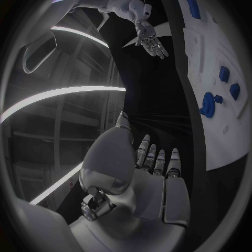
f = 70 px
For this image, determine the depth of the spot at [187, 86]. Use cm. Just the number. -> 26.9
